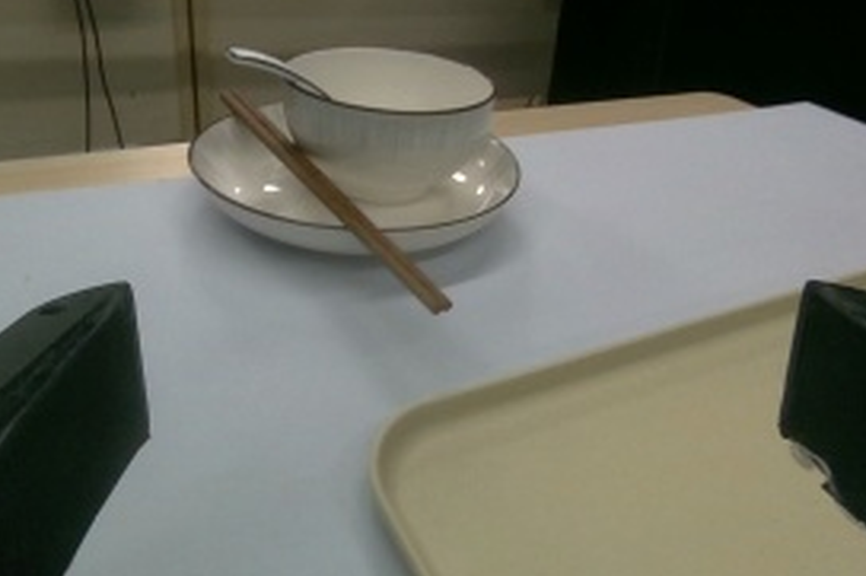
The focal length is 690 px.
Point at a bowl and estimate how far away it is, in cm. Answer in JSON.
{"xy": [396, 128], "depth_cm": 33.0}
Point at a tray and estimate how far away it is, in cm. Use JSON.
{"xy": [606, 510], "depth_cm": 22.2}
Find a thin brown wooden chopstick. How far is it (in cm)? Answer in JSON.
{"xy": [275, 141], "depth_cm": 36.8}
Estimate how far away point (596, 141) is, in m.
0.52
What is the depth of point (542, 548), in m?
0.21
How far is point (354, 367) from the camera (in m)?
0.28
